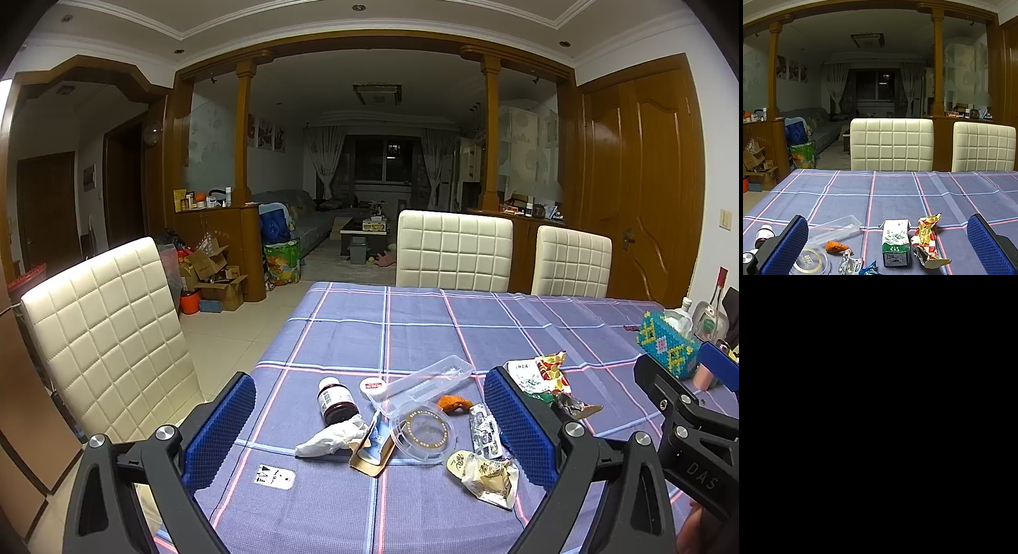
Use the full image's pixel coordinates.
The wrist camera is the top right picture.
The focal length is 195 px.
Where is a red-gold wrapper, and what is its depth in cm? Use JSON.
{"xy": [927, 241], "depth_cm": 34.8}
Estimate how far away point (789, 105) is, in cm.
379.2
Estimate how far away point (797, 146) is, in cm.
260.6
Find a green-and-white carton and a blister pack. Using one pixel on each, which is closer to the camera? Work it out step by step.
Green-and-white carton: pixel (895, 242), depth ≈ 34.0 cm
Blister pack: pixel (848, 270), depth ≈ 30.6 cm
Depths: 30.6 < 34.0
Closer to the camera: blister pack
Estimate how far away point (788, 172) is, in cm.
236.7
